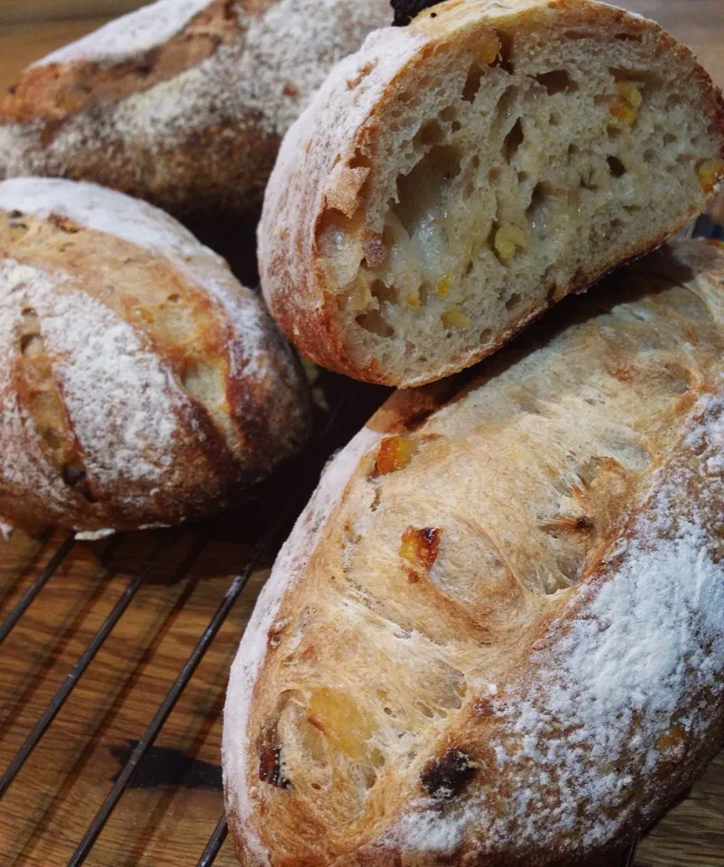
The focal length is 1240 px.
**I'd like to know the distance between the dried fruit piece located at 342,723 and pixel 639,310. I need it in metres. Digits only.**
0.108

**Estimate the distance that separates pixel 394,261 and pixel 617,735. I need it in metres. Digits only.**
0.096

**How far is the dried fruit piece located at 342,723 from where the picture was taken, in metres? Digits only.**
0.218

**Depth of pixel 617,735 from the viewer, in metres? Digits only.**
0.217

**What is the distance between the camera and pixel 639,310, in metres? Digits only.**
0.262

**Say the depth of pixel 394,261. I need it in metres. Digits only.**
0.236

